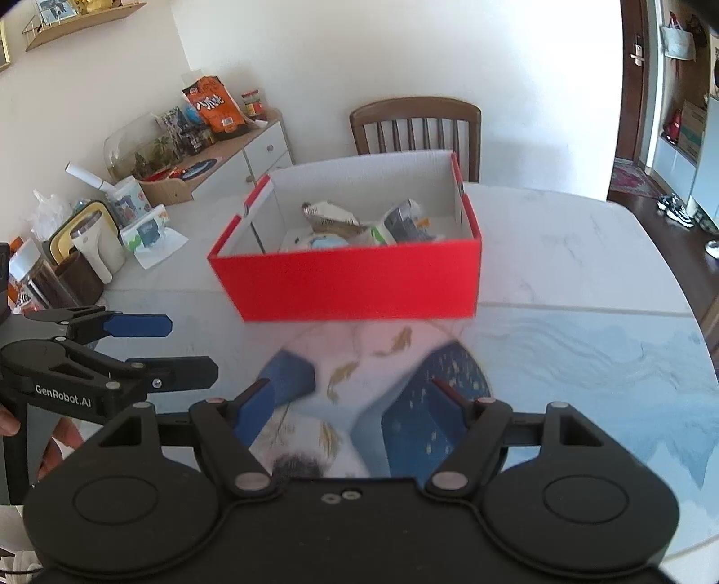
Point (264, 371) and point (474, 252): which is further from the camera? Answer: Point (264, 371), I'd say.
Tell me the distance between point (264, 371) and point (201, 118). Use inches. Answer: Just about 42.6 inches.
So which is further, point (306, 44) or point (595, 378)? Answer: Point (306, 44).
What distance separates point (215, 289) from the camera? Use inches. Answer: Maybe 18.6 inches.
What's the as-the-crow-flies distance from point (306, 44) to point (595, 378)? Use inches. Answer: Somewhere around 48.8 inches.
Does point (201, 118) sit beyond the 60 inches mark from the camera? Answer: nope
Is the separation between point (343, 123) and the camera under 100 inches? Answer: yep
